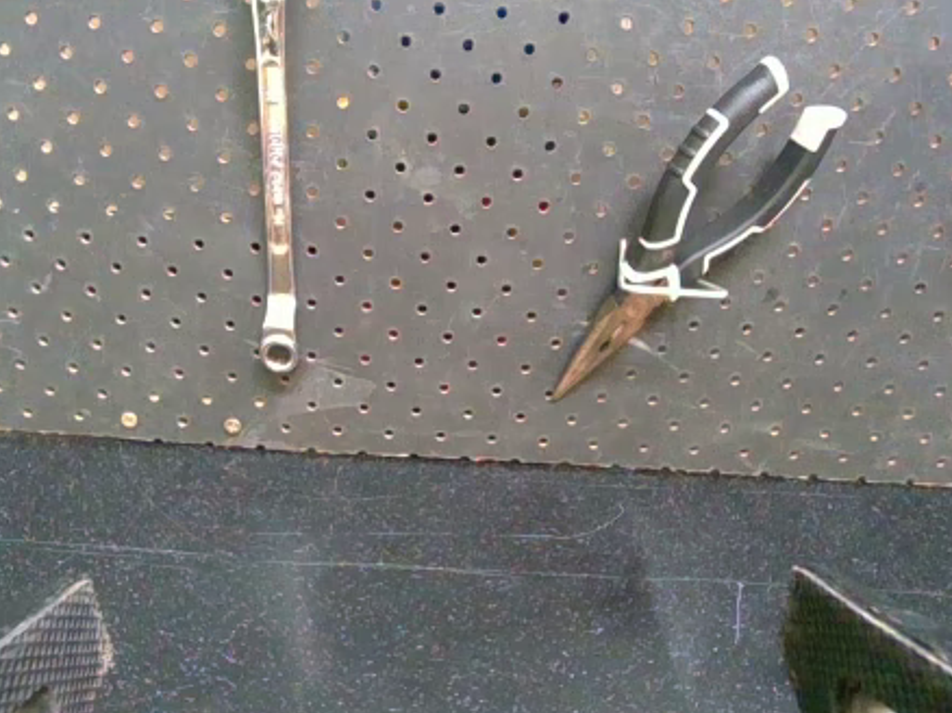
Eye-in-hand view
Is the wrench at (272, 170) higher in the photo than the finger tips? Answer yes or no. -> Yes.
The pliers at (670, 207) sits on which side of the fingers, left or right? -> Going by the photo, right.
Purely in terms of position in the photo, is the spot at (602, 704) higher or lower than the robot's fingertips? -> The spot at (602, 704) is lower in the photo.
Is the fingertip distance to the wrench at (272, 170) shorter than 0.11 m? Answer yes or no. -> no
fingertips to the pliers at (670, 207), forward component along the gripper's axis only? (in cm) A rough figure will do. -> Looks like 22 cm.
